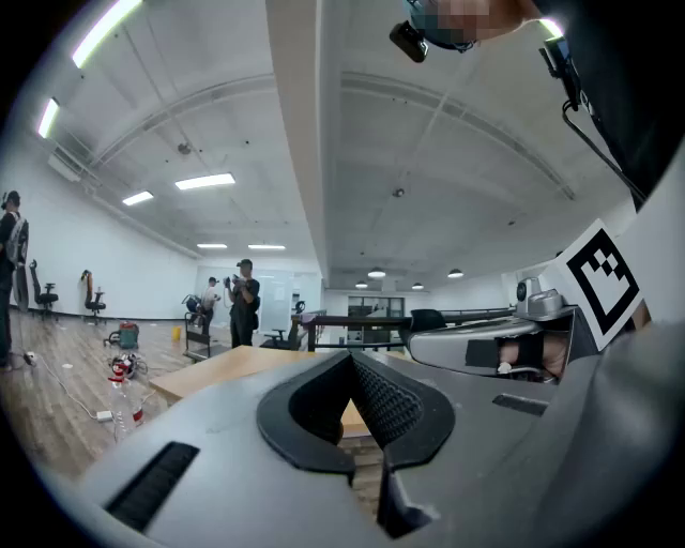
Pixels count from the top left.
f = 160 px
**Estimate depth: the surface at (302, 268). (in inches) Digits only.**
228.9

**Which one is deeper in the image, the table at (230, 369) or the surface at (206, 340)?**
surface at (206, 340)

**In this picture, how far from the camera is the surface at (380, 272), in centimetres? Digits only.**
471.3

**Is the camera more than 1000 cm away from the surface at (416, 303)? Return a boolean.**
False

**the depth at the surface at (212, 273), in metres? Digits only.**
4.966

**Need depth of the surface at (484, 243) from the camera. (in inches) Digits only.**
164.8

